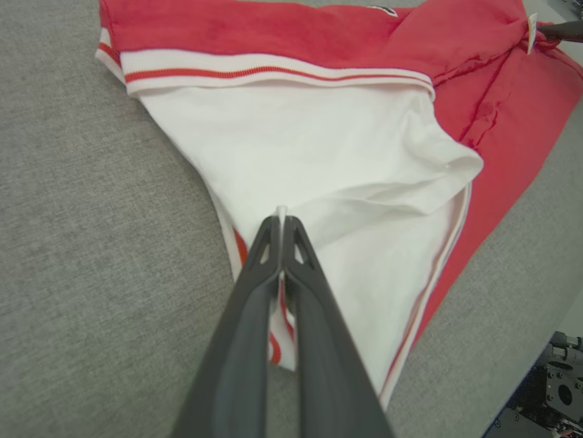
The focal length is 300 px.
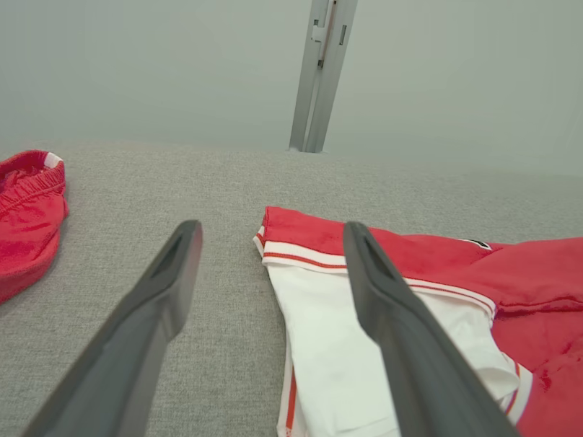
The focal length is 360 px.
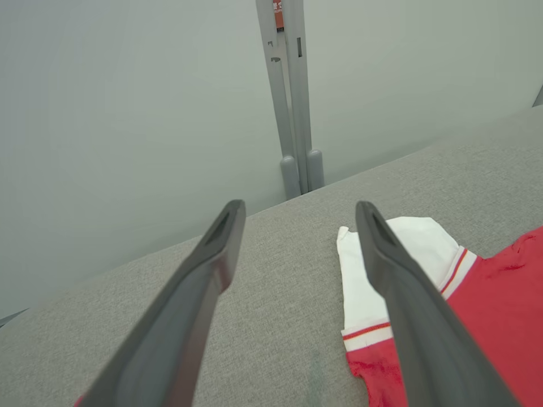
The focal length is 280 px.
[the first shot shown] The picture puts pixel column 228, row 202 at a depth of 4.8 in.
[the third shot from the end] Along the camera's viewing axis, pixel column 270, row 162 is 5.3 in out.
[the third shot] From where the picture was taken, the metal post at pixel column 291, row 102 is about 23.3 in away.
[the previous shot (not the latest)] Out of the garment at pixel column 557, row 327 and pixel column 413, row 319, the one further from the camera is the garment at pixel column 557, row 327.
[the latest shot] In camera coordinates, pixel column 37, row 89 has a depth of 17.1 in.
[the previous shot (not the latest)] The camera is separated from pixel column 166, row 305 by 3.0 in.
